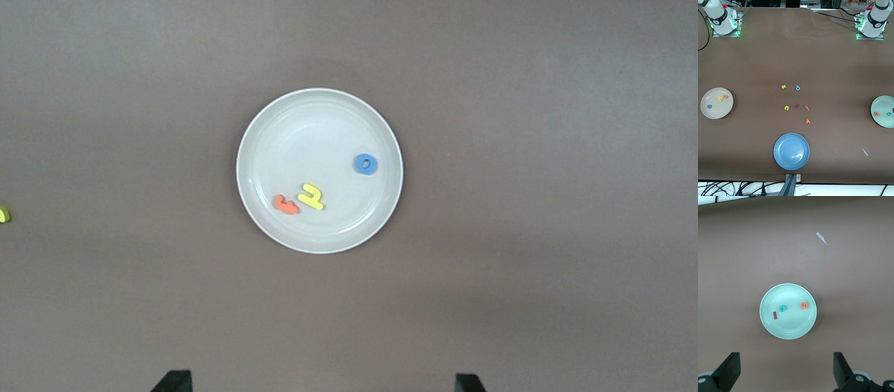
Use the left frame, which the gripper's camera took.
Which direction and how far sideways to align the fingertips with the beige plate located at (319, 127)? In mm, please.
31 to the left

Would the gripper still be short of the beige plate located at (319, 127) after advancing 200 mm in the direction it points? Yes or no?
Yes

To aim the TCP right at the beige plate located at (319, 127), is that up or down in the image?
up

